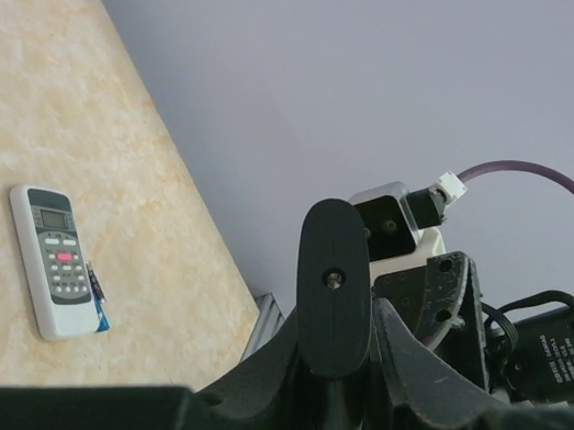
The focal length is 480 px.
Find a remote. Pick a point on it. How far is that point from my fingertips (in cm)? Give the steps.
Where the fingertips would meet: pixel (344, 309), depth ≈ 14.9 cm
Remote: pixel (44, 217), depth ≈ 40.0 cm
Forward = object depth − fingertip depth = 40.0 − 14.9 = 25.1 cm
Right of the fingertips ≈ -25.5 cm
Down from the fingertips ≈ -4.5 cm
Total distance = √(forward² + right² + down²) = √(25.1² + (-25.5)² + (-4.5)²) = 36.1 cm
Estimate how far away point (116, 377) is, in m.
0.445
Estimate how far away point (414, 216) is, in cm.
29.4
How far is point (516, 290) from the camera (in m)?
0.836
